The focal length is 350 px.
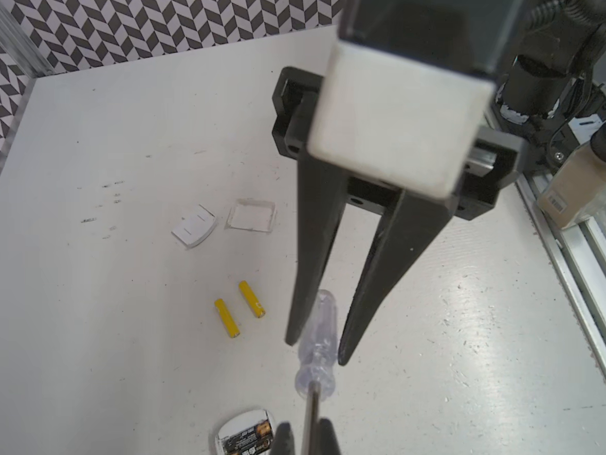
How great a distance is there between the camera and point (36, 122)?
55.1 cm

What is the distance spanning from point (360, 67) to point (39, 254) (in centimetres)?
51.5

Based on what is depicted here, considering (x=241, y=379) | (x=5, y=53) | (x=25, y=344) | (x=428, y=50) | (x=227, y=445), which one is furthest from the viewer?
(x=5, y=53)

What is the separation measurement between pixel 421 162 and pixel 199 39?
2.347 feet

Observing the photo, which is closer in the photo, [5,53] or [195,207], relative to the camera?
[195,207]

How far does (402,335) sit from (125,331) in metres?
0.298

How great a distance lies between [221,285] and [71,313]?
0.182 m

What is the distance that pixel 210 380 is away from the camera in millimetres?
341

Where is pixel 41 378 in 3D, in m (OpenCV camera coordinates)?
(-0.284, 0.154, 0.360)

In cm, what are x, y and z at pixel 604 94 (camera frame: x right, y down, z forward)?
(38.0, -15.8, 45.9)

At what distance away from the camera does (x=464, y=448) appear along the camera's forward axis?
0.295 m

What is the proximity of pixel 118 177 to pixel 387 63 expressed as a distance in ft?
1.662

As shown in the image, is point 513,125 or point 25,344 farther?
point 513,125

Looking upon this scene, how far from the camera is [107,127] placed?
1.759 ft

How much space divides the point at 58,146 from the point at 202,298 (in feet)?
1.147

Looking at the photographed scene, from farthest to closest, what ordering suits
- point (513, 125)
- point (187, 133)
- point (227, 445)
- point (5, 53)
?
point (5, 53), point (187, 133), point (513, 125), point (227, 445)

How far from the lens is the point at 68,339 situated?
378 millimetres

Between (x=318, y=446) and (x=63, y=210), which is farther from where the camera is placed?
(x=63, y=210)

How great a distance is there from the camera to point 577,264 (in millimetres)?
364

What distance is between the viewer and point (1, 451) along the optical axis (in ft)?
1.080

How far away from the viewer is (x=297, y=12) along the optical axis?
651 mm

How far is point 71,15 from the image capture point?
0.603m

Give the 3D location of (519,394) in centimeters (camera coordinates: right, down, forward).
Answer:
(19.4, 14.0, 31.1)
